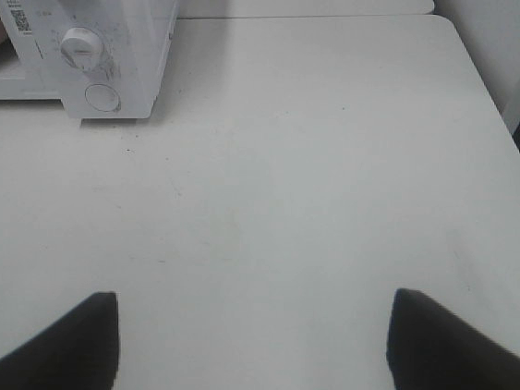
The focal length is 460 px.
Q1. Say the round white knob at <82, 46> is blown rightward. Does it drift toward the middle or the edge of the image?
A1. the middle

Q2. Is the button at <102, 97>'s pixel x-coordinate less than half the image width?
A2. yes

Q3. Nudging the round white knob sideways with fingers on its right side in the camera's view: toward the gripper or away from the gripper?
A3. away from the gripper

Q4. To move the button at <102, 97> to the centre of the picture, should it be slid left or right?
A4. right

